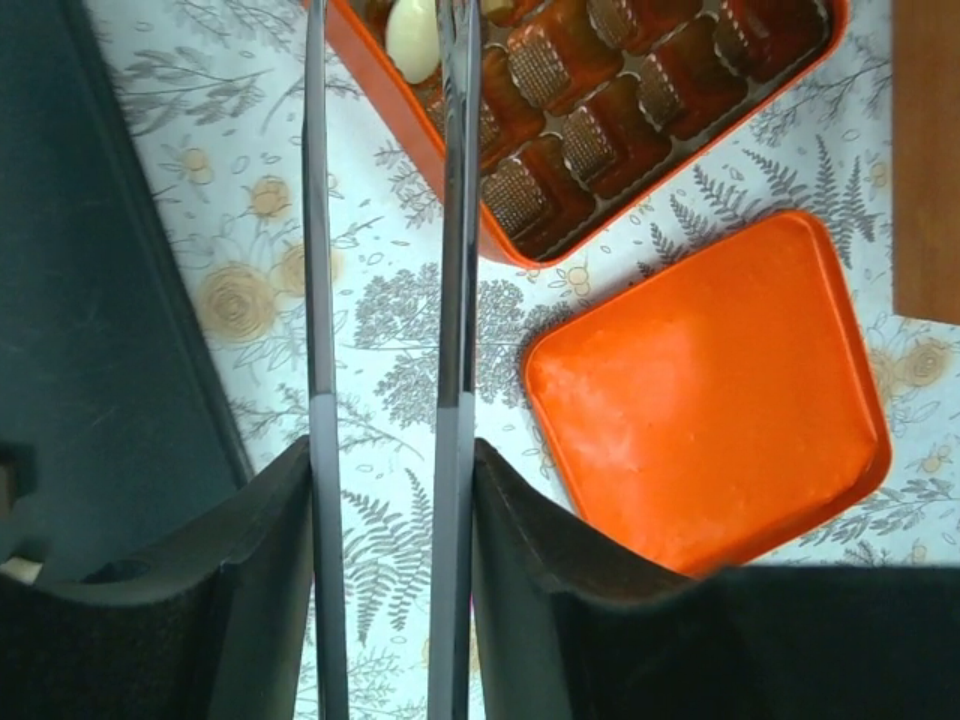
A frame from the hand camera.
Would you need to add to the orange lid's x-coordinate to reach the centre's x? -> no
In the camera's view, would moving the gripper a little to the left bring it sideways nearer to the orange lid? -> no
